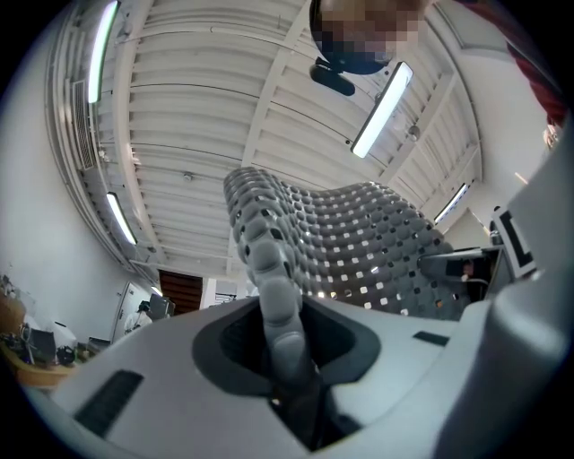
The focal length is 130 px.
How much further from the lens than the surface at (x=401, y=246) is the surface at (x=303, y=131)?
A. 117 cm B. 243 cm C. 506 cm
A
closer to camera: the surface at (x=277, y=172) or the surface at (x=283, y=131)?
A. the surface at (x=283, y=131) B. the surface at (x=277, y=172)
A
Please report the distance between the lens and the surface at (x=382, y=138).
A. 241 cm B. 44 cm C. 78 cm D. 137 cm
D
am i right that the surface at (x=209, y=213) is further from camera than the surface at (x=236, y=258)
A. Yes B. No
B
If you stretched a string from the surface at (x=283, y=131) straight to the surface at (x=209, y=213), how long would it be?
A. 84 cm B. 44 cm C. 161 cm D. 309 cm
C
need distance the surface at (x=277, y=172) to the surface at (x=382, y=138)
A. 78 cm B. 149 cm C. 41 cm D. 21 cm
B
